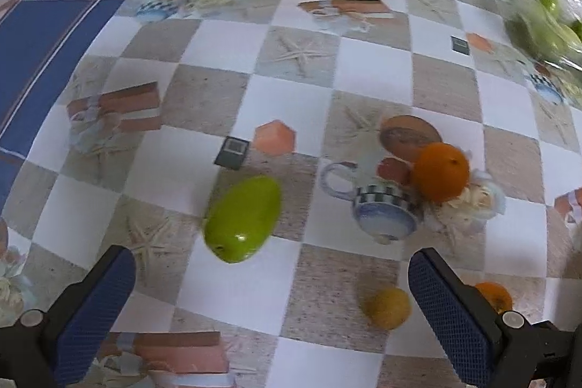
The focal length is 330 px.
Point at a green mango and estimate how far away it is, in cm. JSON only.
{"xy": [243, 226], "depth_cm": 17.6}
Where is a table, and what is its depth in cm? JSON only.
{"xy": [376, 64], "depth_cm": 26.4}
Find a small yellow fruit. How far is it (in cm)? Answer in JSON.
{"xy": [385, 306], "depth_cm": 16.0}
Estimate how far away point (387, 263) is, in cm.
19.1
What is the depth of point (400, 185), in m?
0.215
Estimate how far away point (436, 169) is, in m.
0.187
